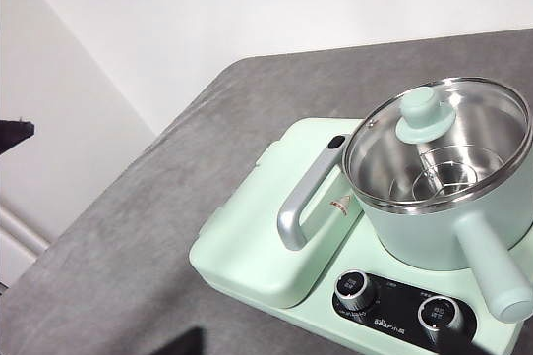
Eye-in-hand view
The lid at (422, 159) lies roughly thirty centimetres from the fingertips.
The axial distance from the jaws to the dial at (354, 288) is twenty-five centimetres.
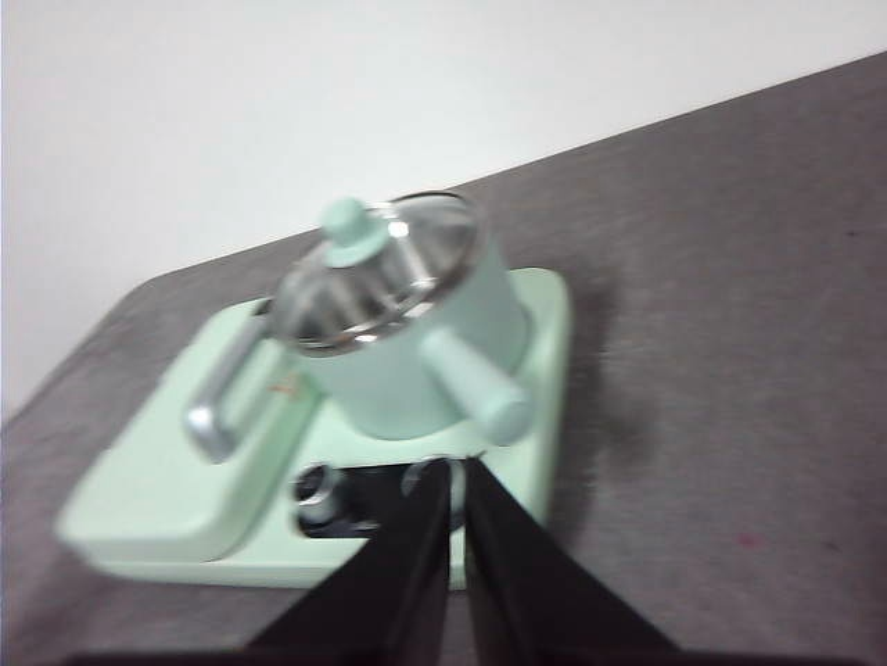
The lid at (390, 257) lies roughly thirty centimetres from the fingertips.
